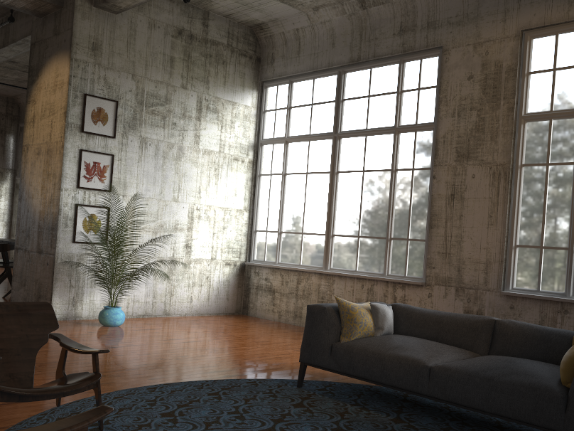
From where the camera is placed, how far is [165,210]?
10.4 meters

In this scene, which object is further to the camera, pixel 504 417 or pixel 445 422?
pixel 445 422

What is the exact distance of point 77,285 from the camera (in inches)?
367

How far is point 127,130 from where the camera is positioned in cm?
987

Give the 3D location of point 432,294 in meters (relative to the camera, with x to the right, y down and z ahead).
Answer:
(2.04, 1.11, 8.86)

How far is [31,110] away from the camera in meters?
10.0

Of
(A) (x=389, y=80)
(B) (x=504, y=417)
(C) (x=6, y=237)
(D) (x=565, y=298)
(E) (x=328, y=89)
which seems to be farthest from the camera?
(C) (x=6, y=237)

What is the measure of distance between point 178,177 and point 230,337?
313cm

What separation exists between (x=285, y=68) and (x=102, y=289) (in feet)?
16.8

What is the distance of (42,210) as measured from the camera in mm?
9490

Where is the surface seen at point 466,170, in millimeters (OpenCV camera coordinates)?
(2441, -611, 8673)

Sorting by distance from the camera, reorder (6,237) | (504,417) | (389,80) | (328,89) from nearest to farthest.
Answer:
(504,417)
(389,80)
(328,89)
(6,237)

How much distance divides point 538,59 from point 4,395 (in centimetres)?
729

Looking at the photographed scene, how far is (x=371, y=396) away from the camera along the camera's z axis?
19.4 ft

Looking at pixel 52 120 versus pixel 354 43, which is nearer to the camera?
pixel 52 120

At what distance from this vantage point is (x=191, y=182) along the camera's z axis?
35.3 ft

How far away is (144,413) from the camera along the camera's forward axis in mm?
4744

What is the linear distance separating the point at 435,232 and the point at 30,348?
235 inches

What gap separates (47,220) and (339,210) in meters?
4.55

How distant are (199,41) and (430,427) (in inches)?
312

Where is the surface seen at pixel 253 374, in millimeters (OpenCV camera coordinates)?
(-351, 1650, 6483)

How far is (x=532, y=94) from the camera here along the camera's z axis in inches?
323

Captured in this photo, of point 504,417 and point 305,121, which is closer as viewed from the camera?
point 504,417
